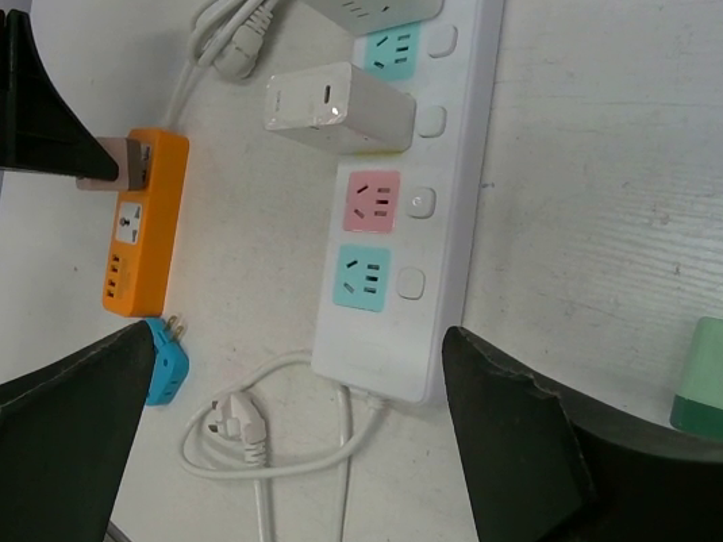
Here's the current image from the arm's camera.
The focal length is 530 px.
Question: If a person described the plug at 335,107 as being to the left of the orange power strip at 146,215 here, did they make an error? Format: JSON
Answer: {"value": "yes"}

Question: If y grows downward from the top of the photo, does the orange power strip at 146,215 have a bigger y than the plug? Format: JSON
Answer: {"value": "yes"}

Question: Where should a robot be, right or left of the orange power strip at 146,215, to pull it away from the side edge of the picture it's nearest? Format: JSON
Answer: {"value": "right"}

Question: Using screen coordinates where y increases downward, is the dy needed to move a cursor from the plug to the orange power strip at 146,215 negative or positive? Format: JSON
Answer: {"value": "positive"}

